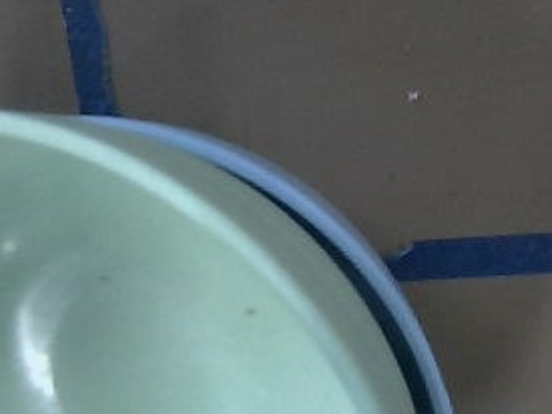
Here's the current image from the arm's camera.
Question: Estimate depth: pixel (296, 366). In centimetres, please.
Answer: 20.0 cm

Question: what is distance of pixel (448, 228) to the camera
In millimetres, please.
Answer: 214 mm

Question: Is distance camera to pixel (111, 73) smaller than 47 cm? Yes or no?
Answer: yes

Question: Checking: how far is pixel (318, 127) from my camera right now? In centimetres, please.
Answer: 21.4 cm

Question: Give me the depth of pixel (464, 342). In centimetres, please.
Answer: 22.1 cm

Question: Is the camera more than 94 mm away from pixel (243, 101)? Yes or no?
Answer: yes

